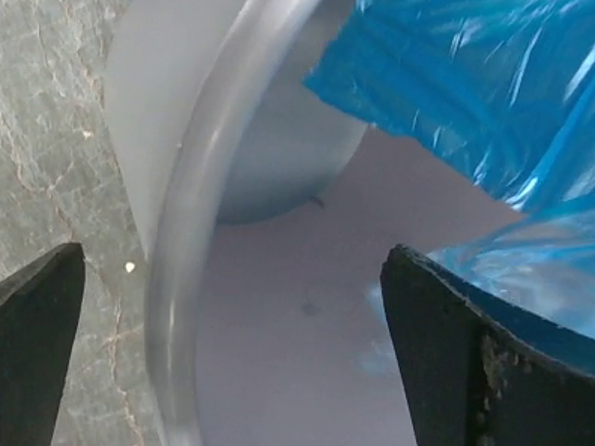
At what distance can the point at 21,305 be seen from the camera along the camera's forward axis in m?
0.104

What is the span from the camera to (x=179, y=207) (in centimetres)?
10.8

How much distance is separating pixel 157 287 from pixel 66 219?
0.928 ft

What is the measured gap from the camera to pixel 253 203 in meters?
0.423

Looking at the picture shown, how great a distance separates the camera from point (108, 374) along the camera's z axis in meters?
0.426

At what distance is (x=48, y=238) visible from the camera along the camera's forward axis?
0.368 meters

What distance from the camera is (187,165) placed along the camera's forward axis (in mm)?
106

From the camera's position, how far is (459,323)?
104mm

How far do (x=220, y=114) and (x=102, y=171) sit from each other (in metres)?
0.287

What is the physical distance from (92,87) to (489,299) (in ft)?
0.984

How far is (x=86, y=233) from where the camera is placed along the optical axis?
37.8cm

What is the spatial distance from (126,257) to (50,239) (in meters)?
0.053

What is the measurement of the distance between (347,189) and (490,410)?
1.189 feet

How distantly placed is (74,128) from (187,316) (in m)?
0.272

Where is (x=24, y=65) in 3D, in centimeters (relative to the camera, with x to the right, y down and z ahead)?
(-15.8, -9.1, 32.3)

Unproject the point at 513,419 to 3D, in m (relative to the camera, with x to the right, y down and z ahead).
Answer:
(0.030, 0.027, 0.086)

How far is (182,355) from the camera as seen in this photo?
11.8 centimetres

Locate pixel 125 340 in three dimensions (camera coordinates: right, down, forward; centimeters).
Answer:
(-12.5, 8.5, 42.1)
